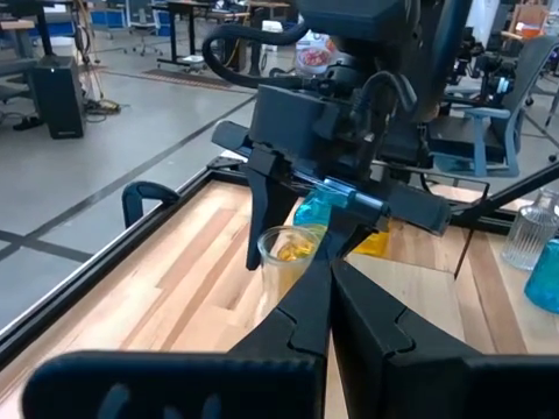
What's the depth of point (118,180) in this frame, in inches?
approx. 105.6 in
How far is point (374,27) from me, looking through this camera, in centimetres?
approx. 19.4 cm
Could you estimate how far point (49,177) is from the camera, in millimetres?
approx. 2674 mm
